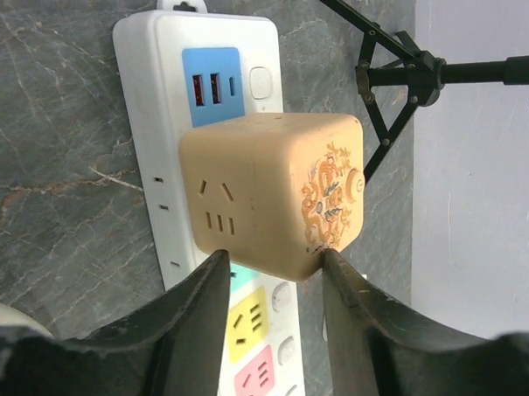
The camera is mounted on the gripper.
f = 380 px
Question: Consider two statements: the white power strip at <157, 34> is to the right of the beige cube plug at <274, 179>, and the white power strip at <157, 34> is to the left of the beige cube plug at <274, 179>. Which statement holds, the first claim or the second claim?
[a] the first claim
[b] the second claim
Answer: [b] the second claim

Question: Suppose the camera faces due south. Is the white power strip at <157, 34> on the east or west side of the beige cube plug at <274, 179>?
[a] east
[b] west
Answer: [a] east

